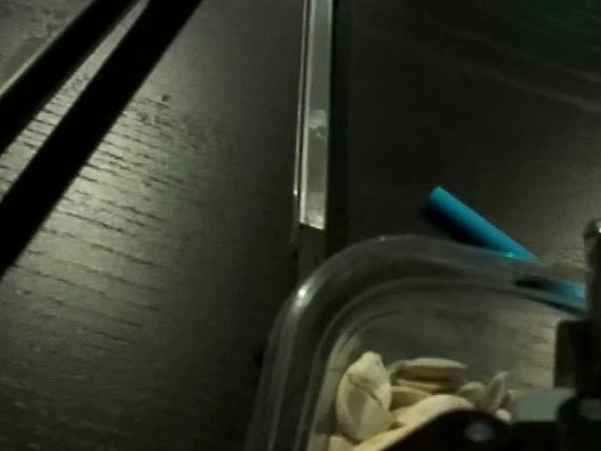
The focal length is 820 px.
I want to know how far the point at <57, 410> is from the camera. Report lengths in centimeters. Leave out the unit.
22.4
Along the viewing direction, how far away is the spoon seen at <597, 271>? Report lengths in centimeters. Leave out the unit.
15.6
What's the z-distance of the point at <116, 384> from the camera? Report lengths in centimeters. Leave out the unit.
22.8
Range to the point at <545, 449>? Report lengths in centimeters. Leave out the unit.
11.9
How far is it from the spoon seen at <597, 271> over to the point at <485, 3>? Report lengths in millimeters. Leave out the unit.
174
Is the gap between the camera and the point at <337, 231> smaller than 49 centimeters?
yes
